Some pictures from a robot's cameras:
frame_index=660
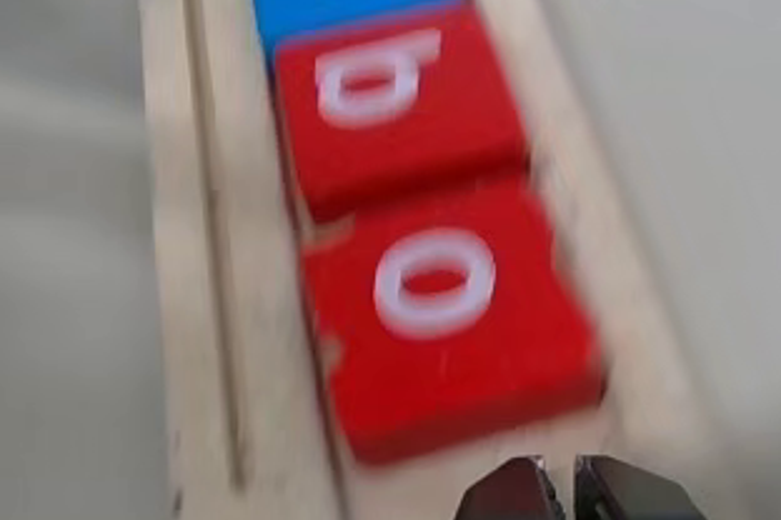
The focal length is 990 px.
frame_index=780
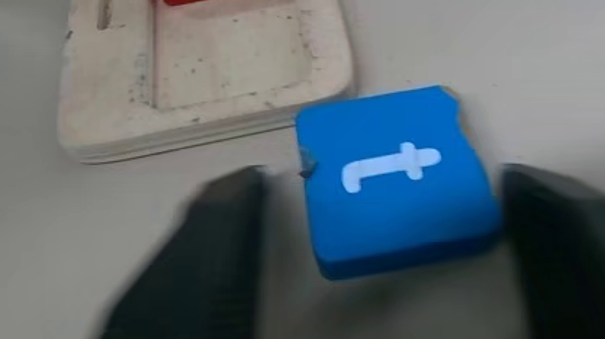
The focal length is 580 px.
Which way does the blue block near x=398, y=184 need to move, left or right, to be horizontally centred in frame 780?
Left.

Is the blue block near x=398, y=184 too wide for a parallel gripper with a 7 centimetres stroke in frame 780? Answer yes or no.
No.

